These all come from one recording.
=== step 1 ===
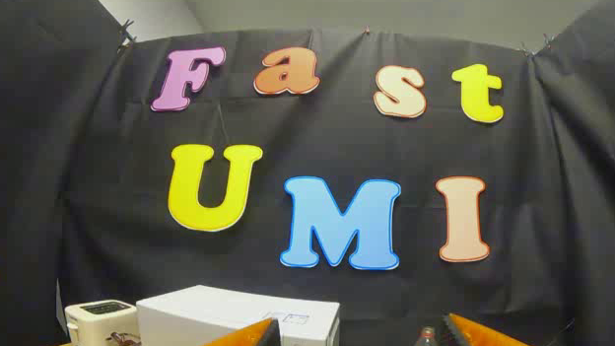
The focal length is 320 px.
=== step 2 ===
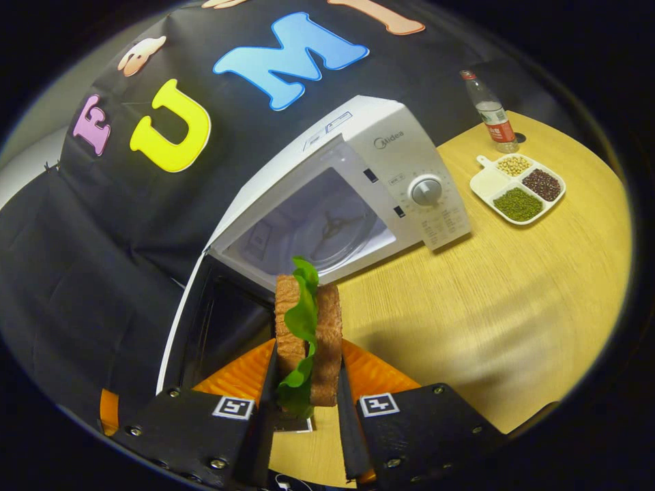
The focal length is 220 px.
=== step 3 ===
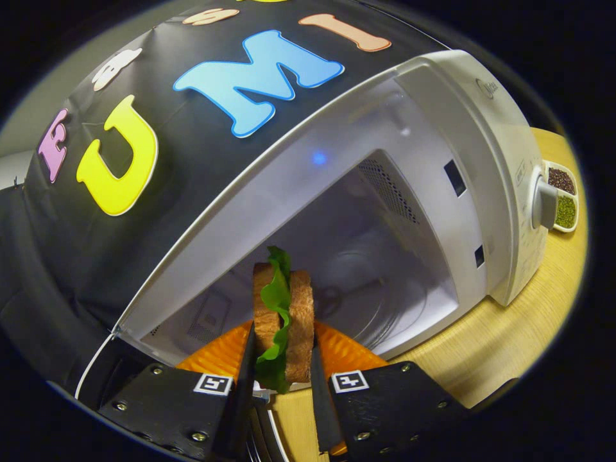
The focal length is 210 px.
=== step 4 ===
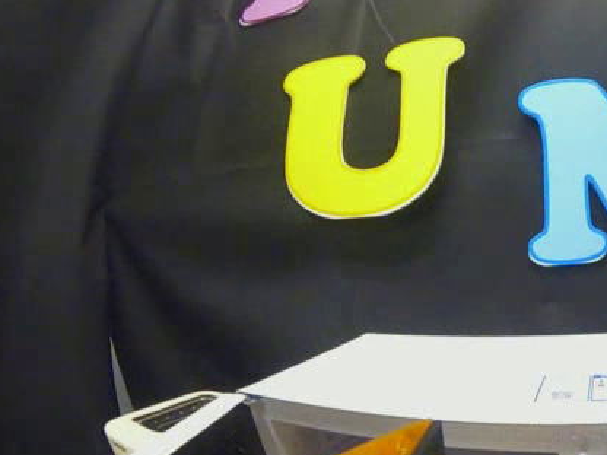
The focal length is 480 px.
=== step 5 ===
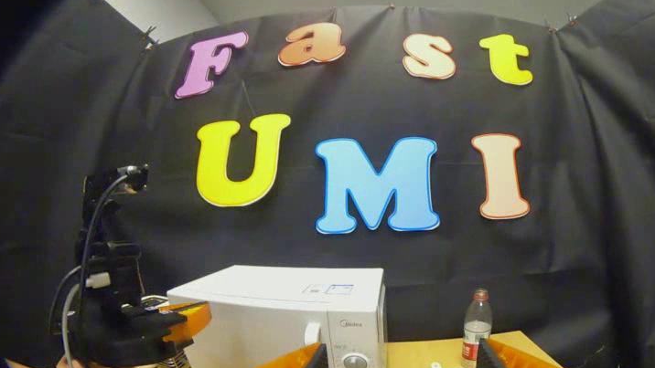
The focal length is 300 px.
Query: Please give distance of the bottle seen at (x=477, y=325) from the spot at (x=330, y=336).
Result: roughly 32.4 cm
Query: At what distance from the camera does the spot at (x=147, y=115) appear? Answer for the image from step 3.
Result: I'd estimate 31.2 cm.
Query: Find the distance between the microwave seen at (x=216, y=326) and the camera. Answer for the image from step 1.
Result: About 52.0 cm from the camera.
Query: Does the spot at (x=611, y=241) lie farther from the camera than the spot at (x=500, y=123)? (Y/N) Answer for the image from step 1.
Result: N
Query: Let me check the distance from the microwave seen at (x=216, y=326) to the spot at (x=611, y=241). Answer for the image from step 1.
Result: My estimate is 103.7 cm.
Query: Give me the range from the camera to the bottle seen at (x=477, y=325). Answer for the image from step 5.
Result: Estimated at 48.5 cm.
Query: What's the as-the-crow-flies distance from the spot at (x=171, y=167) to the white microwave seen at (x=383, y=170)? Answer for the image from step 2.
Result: 66.1 cm or so.
